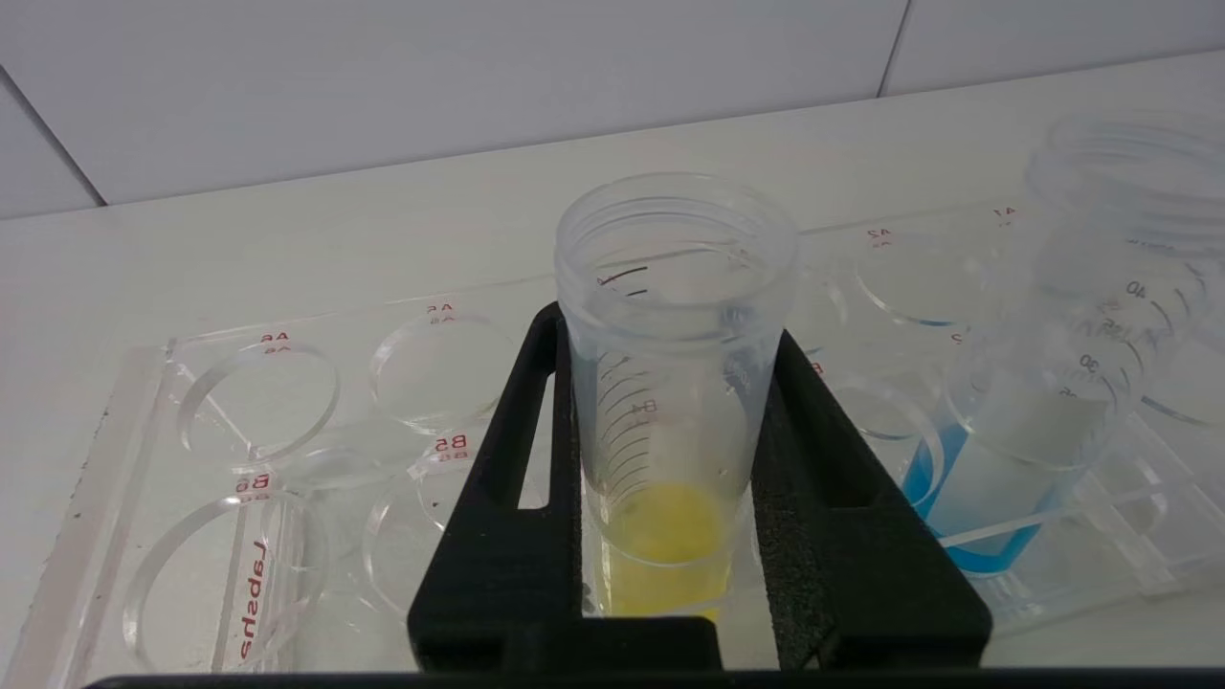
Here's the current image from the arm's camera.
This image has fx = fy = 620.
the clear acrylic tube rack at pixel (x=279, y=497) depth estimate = 190 mm.
